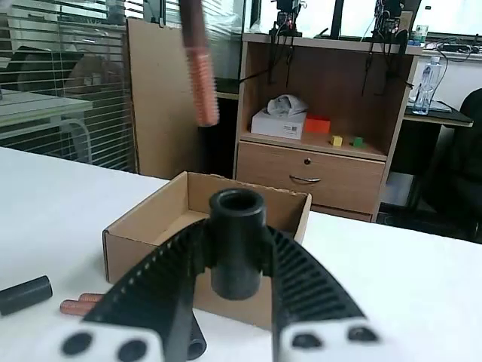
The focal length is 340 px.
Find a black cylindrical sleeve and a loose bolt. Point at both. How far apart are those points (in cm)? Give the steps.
Black cylindrical sleeve: pixel (237, 233), depth ≈ 11.8 cm
Loose bolt: pixel (79, 305), depth ≈ 25.8 cm
Difference in the image plane ≈ 14.5 cm
Depth difference = 25.8 - 11.8 = 14.0 cm
Distance = √(difference in the image plane² + depth difference²) = √(14.5² + 14.0²) = 20.2 cm
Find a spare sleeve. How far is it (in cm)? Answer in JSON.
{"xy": [22, 295], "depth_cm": 25.5}
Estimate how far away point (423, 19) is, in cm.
205.2
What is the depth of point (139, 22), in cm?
117.6
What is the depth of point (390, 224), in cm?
208.4
